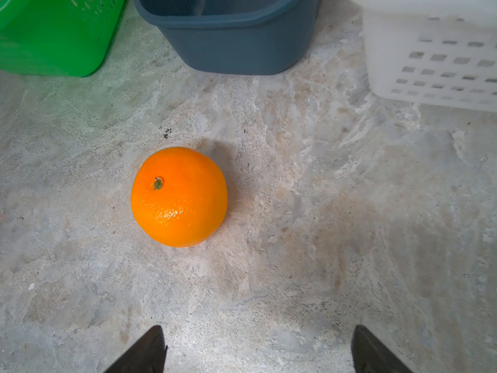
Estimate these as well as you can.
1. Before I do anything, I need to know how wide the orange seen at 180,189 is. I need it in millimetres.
75 millimetres
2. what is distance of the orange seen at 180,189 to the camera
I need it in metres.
0.160 metres
